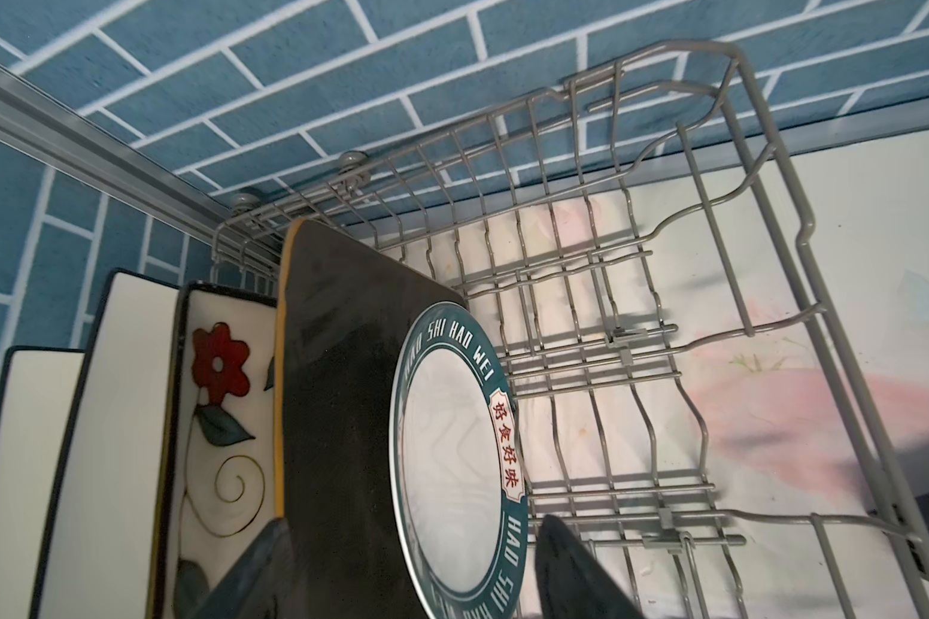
| closer to TCP (the round teal-rimmed plate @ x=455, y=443/the dish rack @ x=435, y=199) | The round teal-rimmed plate |
